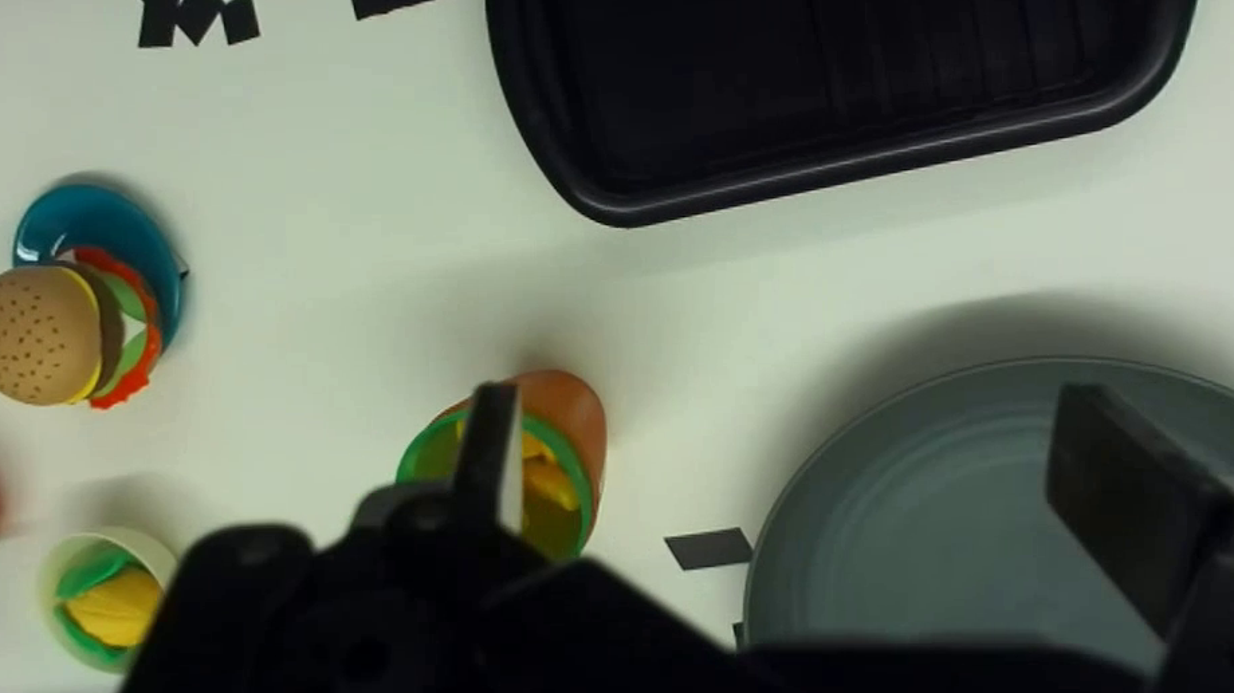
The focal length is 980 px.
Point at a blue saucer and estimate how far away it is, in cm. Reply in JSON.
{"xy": [82, 213], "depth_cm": 48.5}
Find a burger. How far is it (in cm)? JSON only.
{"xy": [70, 318], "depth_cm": 44.1}
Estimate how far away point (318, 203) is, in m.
0.465
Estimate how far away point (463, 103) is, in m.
0.436
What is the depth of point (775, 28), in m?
0.394
